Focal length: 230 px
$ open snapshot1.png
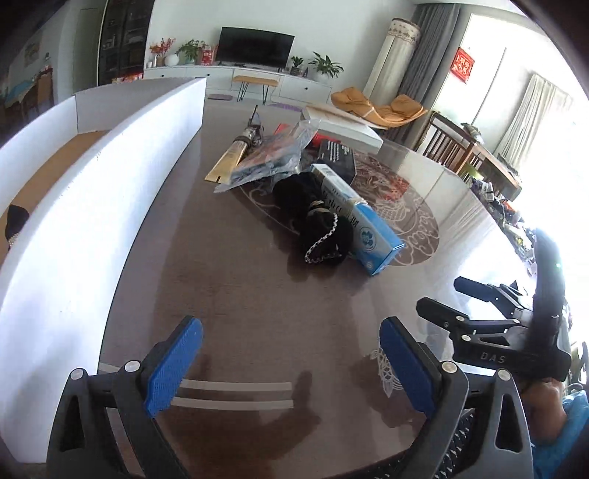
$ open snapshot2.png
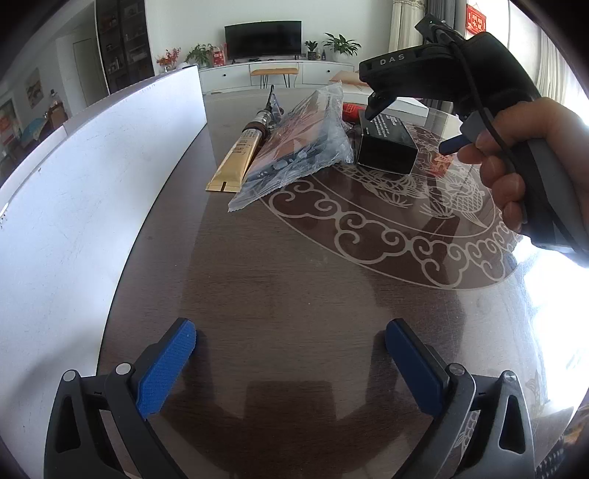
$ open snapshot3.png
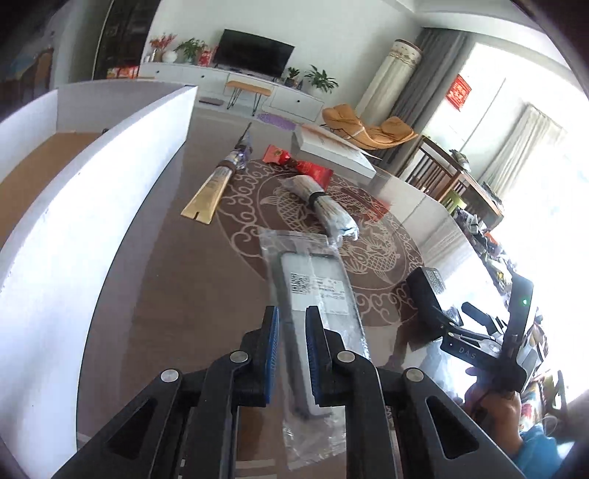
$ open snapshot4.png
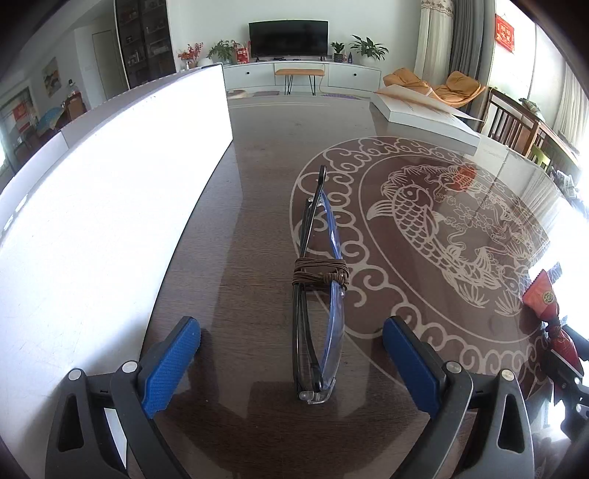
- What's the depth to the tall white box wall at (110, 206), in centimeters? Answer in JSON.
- {"estimate_cm": 8.1}
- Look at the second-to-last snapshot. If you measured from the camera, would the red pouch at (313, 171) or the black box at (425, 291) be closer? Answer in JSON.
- {"estimate": "black box"}
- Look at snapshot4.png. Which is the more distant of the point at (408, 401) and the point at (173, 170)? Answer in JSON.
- {"estimate": "point at (173, 170)"}
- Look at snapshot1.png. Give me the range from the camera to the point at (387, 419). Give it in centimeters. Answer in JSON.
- {"estimate_cm": 13.4}
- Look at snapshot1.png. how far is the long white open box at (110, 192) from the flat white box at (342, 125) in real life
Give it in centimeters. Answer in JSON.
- {"estimate_cm": 52.9}
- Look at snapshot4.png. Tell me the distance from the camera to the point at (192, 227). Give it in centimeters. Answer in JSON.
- {"estimate_cm": 16.2}
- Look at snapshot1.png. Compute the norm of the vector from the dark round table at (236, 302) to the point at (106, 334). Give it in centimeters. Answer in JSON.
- {"estimate_cm": 11.0}
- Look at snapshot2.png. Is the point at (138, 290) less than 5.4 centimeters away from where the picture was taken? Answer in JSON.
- {"estimate": false}
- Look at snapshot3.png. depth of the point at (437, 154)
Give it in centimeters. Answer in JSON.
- {"estimate_cm": 200.1}
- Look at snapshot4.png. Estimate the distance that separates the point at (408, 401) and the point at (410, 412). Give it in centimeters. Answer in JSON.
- {"estimate_cm": 0.7}
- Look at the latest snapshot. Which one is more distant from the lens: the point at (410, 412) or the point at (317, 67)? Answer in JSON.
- {"estimate": "point at (317, 67)"}
